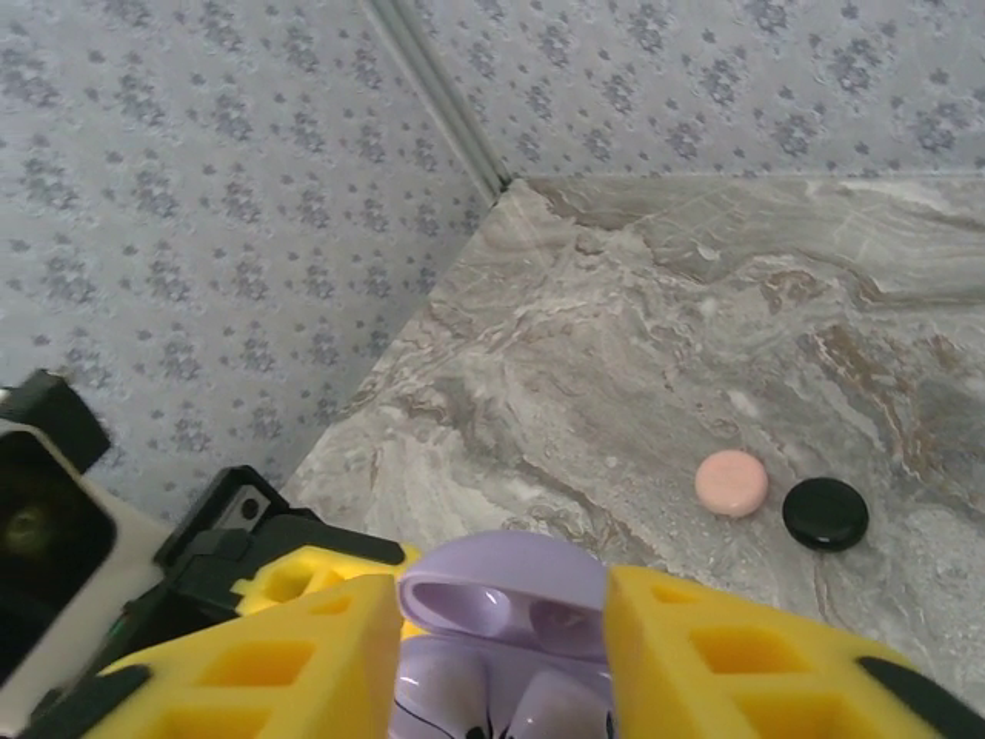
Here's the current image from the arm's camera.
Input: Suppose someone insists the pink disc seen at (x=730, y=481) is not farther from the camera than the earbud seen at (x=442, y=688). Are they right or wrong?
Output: wrong
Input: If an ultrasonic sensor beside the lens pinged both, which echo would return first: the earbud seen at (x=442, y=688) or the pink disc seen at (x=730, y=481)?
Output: the earbud
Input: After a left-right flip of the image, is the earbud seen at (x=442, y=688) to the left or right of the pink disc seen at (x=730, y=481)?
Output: right
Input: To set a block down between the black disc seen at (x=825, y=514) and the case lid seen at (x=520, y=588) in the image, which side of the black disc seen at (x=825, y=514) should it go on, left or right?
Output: left
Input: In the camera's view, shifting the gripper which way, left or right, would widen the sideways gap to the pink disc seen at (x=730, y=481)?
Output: left
